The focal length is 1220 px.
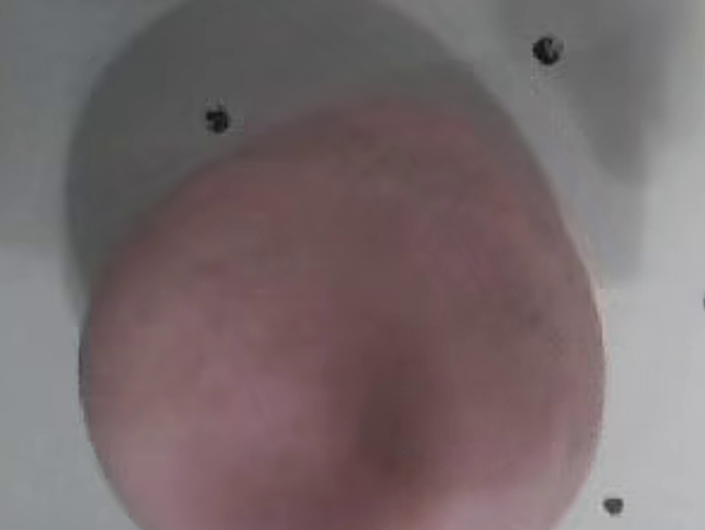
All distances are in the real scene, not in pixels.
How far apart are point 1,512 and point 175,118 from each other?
70 mm

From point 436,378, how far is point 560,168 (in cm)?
4.5

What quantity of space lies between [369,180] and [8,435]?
7.7 cm

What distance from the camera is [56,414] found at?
196mm

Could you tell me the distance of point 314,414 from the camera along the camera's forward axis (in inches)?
6.22

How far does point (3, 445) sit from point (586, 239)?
0.097m

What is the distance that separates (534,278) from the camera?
0.167 meters

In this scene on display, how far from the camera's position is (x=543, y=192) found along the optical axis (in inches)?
7.16

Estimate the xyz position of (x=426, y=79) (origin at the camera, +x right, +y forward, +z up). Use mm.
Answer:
(11, 180, 28)

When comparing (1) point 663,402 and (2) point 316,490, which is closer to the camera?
(2) point 316,490

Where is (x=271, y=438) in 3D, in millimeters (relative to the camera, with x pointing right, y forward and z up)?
(-10, 160, -22)

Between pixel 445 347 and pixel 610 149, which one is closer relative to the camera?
pixel 445 347

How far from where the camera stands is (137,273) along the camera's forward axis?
0.167m

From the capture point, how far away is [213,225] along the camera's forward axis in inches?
6.39

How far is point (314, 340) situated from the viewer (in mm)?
157

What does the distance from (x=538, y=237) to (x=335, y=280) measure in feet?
0.112

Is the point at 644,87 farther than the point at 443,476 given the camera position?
Yes

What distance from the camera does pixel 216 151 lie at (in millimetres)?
185

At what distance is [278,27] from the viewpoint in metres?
0.180

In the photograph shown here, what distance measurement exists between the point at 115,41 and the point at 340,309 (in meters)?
0.058

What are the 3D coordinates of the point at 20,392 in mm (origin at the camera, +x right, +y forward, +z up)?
(-52, 196, -20)
